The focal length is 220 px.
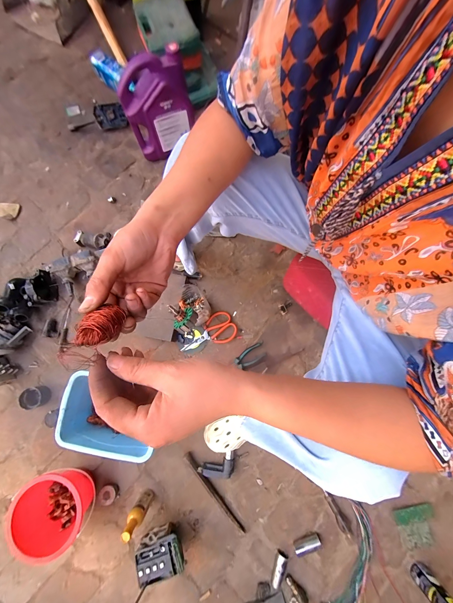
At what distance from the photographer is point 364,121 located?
218mm

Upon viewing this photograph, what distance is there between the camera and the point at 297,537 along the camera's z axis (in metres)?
0.65

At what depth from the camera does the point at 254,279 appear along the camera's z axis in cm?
82.1

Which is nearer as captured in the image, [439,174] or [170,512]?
[439,174]

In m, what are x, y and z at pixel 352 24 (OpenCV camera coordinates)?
(0.102, -0.225, 0.182)

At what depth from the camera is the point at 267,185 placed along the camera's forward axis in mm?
397

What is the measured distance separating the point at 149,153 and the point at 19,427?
1051mm

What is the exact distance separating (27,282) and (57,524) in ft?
2.26

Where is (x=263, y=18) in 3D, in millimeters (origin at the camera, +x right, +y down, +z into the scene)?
(34, -264, 209)

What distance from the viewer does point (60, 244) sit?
82.3 centimetres

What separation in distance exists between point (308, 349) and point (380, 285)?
0.49 meters

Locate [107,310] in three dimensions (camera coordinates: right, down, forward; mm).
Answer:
(-107, 8, 203)

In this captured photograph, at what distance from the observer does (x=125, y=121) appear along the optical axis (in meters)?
0.92

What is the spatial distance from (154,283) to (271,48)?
0.26 meters

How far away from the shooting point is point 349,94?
21.0 cm

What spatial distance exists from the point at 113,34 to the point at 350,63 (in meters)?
1.31

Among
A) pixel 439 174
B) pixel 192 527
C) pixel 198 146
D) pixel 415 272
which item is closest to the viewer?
pixel 439 174

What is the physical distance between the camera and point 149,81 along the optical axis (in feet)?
2.17

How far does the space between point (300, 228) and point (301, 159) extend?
0.459 feet

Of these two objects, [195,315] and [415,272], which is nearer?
[415,272]

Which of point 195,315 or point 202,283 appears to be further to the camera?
point 202,283

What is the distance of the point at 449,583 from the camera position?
0.62 m

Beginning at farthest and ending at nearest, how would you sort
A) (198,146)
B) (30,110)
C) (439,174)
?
1. (30,110)
2. (198,146)
3. (439,174)
